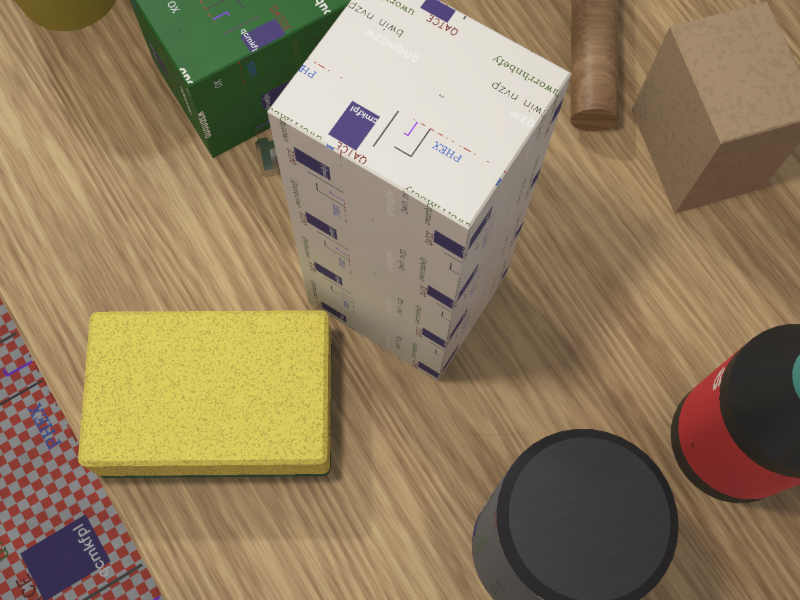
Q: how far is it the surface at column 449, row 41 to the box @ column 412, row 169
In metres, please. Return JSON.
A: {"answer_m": 0.05}
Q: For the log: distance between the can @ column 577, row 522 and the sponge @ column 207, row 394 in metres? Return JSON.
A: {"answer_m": 0.18}
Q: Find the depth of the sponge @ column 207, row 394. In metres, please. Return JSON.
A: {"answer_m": 0.48}
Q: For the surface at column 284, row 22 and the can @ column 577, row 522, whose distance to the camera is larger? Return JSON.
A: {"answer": "surface at column 284, row 22"}
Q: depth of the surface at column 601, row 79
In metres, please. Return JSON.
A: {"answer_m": 0.55}
